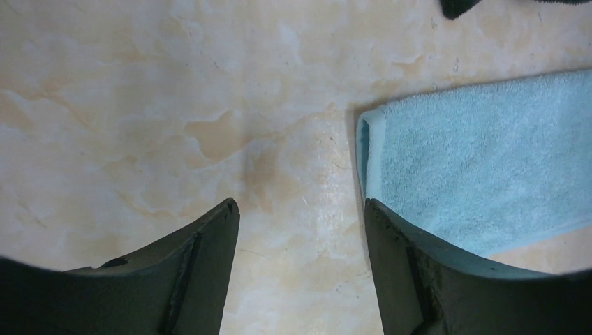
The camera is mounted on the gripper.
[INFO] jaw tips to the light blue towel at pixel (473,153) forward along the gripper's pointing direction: 8.8 cm.
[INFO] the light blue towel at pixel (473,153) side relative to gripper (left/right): Right.
